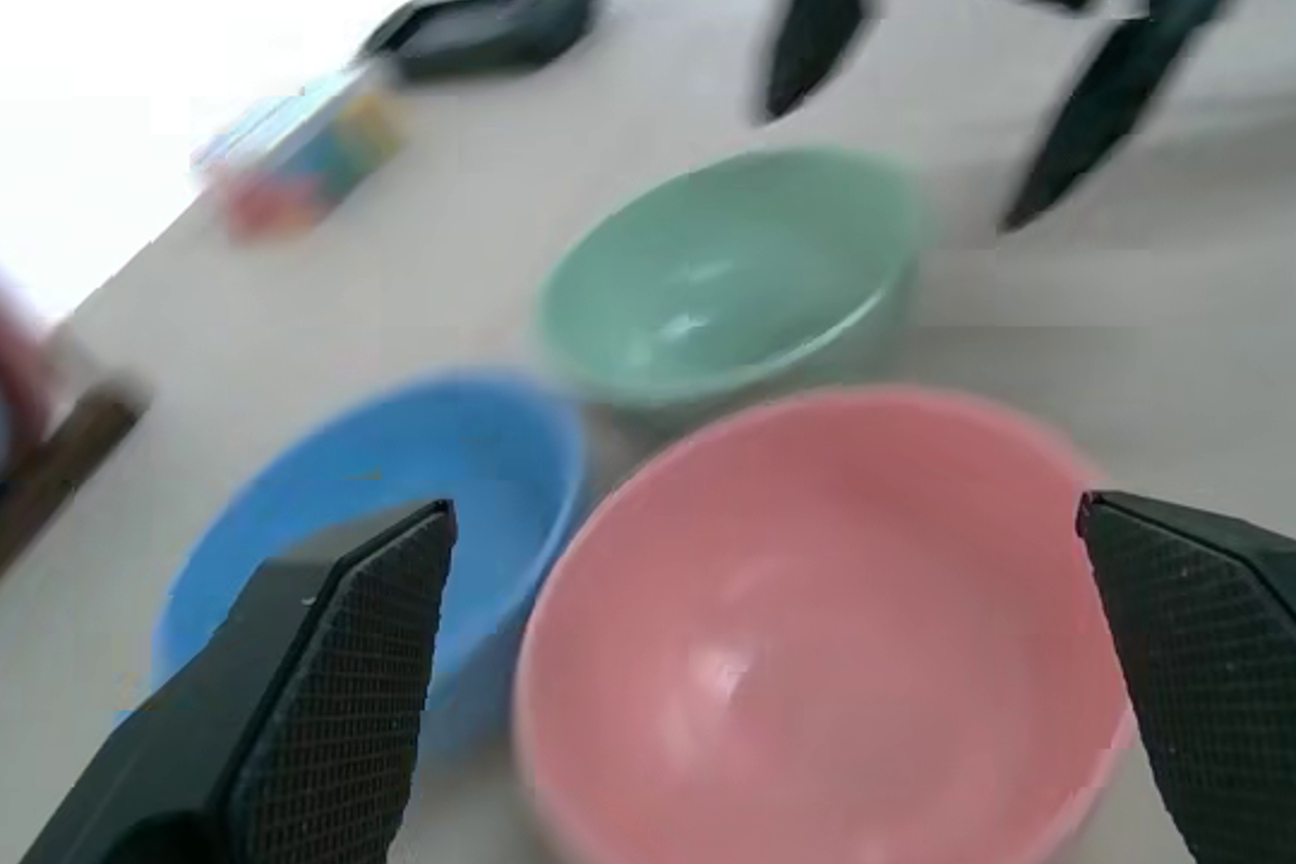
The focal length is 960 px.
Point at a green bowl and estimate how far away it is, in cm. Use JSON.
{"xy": [750, 279], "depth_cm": 36.9}
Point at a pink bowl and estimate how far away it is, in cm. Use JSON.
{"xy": [824, 706], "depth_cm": 24.1}
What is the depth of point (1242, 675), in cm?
7.4
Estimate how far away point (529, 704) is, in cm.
20.7
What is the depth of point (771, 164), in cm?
35.0
